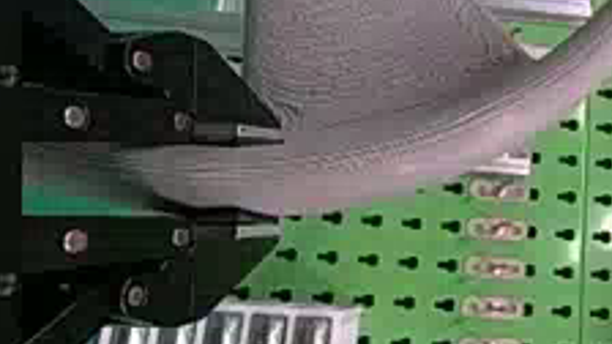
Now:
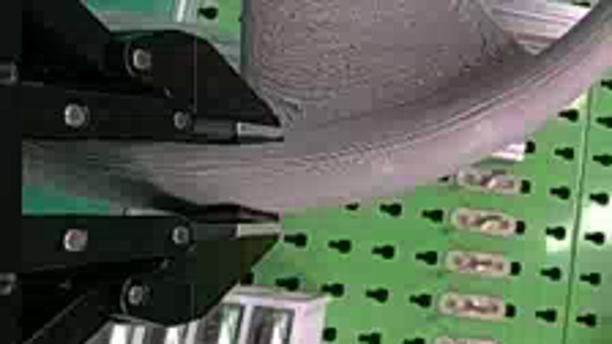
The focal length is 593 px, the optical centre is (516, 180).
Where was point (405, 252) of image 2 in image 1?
[428, 262]
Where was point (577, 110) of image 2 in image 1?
[577, 119]
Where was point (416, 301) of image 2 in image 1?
[441, 306]
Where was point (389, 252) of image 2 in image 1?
[413, 263]
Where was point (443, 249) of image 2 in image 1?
[462, 257]
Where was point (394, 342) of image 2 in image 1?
out of view
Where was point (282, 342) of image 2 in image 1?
out of view
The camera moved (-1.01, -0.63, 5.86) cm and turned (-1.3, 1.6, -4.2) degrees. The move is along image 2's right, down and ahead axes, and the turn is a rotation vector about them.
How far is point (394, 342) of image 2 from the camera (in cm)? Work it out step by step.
In image 1: out of view, so can't triangulate
Depth ≈ 67.6 cm
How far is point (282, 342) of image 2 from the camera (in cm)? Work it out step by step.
In image 1: out of view, so can't triangulate
Depth ≈ 51.0 cm
